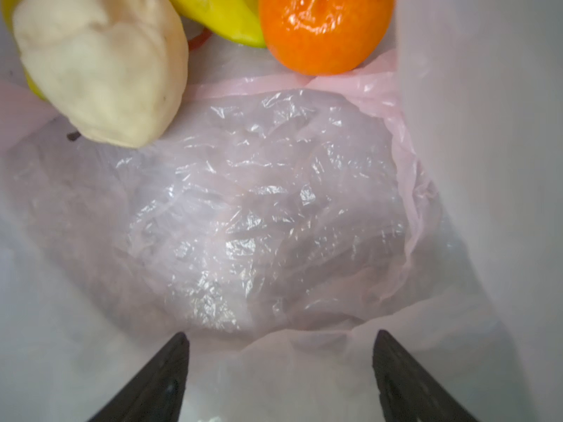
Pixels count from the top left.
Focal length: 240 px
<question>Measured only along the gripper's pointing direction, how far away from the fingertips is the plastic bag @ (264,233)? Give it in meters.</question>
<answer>Roughly 0.054 m.</answer>
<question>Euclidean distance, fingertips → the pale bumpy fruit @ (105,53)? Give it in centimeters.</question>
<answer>13.2 cm, roughly.</answer>
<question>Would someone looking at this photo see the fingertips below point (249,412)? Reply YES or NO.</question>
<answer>NO.</answer>
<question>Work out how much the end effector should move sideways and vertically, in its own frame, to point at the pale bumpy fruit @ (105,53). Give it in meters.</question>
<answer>It's 0.073 m to the left and 0.098 m up.</answer>
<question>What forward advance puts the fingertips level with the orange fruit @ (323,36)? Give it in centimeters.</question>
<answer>Close to 5.9 cm.</answer>
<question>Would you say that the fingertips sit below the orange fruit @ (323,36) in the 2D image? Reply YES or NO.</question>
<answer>YES.</answer>
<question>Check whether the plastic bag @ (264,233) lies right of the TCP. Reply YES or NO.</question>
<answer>NO</answer>
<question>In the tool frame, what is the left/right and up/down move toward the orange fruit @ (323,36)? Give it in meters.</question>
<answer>The alignment correction needed for the orange fruit @ (323,36) in the gripper's own frame is 0.017 m to the right and 0.105 m up.</answer>
